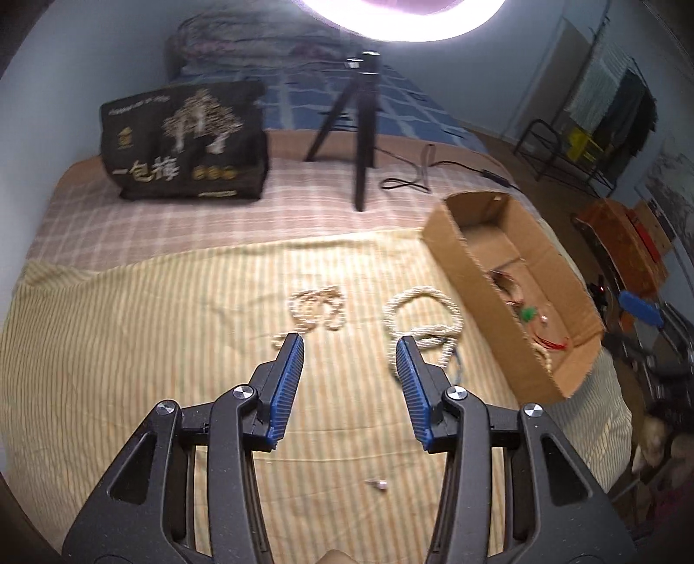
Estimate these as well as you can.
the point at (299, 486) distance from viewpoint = 15.5 centimeters.
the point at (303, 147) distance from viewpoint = 39.9 centimeters.
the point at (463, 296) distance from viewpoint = 27.3 centimeters.
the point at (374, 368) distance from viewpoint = 22.2 centimeters.
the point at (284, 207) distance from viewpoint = 31.2 centimeters.
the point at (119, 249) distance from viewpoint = 22.6 centimeters.
